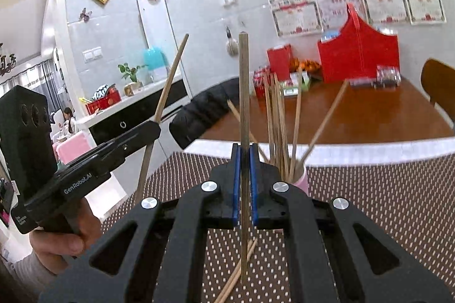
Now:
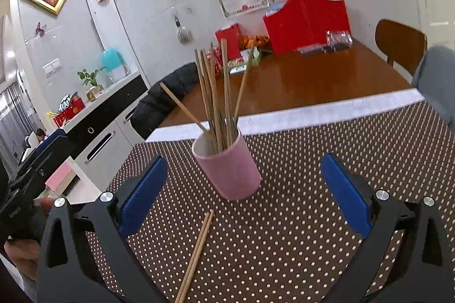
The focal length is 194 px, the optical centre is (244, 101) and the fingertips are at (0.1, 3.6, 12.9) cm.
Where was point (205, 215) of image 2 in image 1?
[247, 243]
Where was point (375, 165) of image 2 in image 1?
[417, 212]
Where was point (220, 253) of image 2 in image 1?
[259, 282]
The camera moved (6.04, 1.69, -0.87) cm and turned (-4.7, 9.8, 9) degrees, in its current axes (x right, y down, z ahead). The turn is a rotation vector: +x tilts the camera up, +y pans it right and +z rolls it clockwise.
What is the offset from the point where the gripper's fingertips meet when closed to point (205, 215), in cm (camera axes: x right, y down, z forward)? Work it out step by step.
In image 1: (247, 243)
Lens distortion: too large to triangulate
Depth: about 28.2 cm
Right of the camera: about -6.7 cm
Down from the camera: about 19.4 cm
Offset = (right, down, depth) - fingertips = (-6.7, 19.4, 28.2) - (0.1, 3.6, 12.9) = (-6.8, 15.8, 15.3) cm
Would the fingertips close on that exact spot? no
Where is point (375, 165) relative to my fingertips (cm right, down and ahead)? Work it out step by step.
In image 1: (417, 212)
Lens distortion: too large to triangulate
Depth: about 24.8 cm
Right of the camera: about 21.0 cm
Down from the camera: about 10.4 cm
Offset = (right, down, depth) - fingertips = (21.0, 10.4, 24.8) - (0.1, 3.6, 12.9) = (20.9, 6.8, 11.9) cm
Would the fingertips close on that exact spot? no
